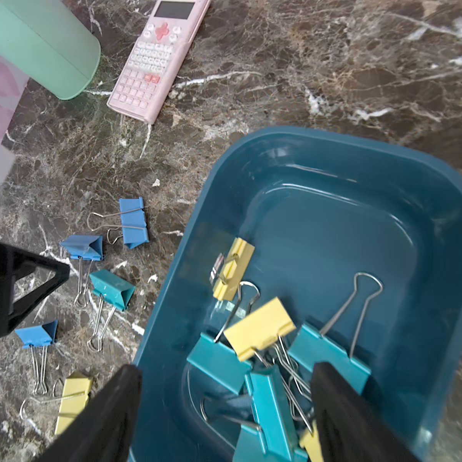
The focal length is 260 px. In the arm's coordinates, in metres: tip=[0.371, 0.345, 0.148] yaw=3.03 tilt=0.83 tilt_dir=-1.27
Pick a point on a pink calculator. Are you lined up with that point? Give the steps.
Pink calculator: at (159, 55)
Spot straight below the gripper: (285, 344)
Offset right in the image: about -0.129 m
Offset up in the image: about 0.301 m
Image right, in the arm's axes = (cos(yaw), sin(yaw)) = (cos(3.03), sin(3.03)) = (-0.994, 0.111)
Image up, in the arm's axes = (-sin(yaw), cos(yaw)) = (-0.111, -0.994)
Move = offset right * image right + offset up * image up = -0.129 * (-0.994, 0.111) + 0.301 * (-0.111, -0.994) = (0.095, -0.314) m
Goal = tip + move = (0.371, 0.345) + (0.095, -0.314) = (0.466, 0.031) m
Length of the move = sqrt(0.095^2 + (-0.314)^2) = 0.328 m
Lined up (within 0.02 m)? 0.328 >= 0.02, so no
